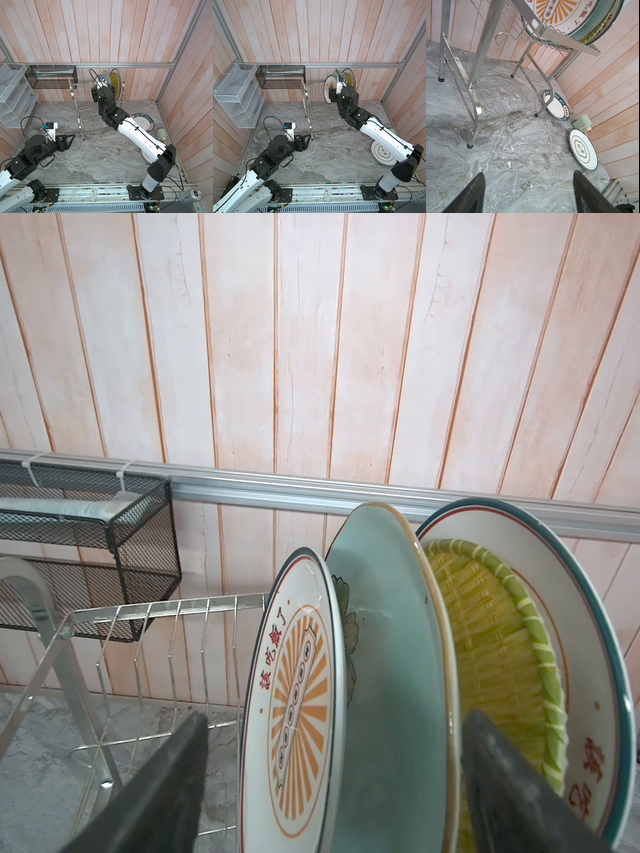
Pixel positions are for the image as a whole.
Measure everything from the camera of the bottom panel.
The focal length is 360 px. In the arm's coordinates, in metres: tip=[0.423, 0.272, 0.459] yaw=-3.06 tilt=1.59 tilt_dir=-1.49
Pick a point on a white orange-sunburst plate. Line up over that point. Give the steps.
White orange-sunburst plate: at (295, 712)
Going straight down, the gripper lands at: (323, 841)
Offset right in the image: about -0.016 m
Offset up in the image: about 0.080 m
Image right, in the arm's axes = (cos(yaw), sin(yaw)) = (cos(-3.06), sin(-3.06)) = (-0.997, -0.082)
Image up, in the arm's axes = (-sin(yaw), cos(yaw)) = (0.082, -0.997)
Move = offset right * image right + offset up * image up = -0.016 * (-0.997, -0.082) + 0.080 * (0.082, -0.997) = (0.023, -0.078) m
New position = tip + move = (0.423, 0.272) + (0.023, -0.078) = (0.446, 0.194) m
Length of the move = sqrt(0.023^2 + (-0.078)^2) = 0.081 m
Lined up already (within 0.02 m)? 0.081 >= 0.02, so no
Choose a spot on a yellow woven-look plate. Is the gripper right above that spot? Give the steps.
Yellow woven-look plate: at (495, 645)
Going straight down, the gripper lands at: (323, 841)
Offset right in the image: about 0.090 m
Offset up in the image: about 0.080 m
Image right, in the arm's axes = (cos(yaw), sin(yaw)) = (cos(-3.06), sin(-3.06)) = (-0.997, -0.082)
Image up, in the arm's axes = (-sin(yaw), cos(yaw)) = (0.082, -0.997)
Move = offset right * image right + offset up * image up = 0.090 * (-0.997, -0.082) + 0.080 * (0.082, -0.997) = (-0.083, -0.087) m
New position = tip + move = (0.423, 0.272) + (-0.083, -0.087) = (0.340, 0.185) m
Length of the move = sqrt((-0.083)^2 + (-0.087)^2) = 0.120 m
Lined up (within 0.02 m)? 0.120 >= 0.02, so no
